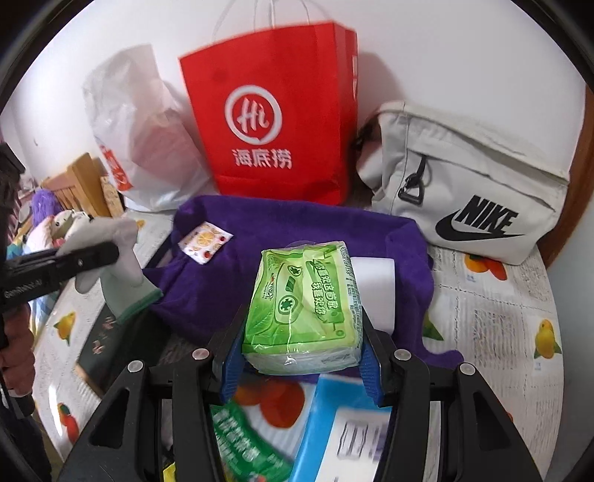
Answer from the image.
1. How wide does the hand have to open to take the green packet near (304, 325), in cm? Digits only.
5.3
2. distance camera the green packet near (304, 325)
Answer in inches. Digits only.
3.7
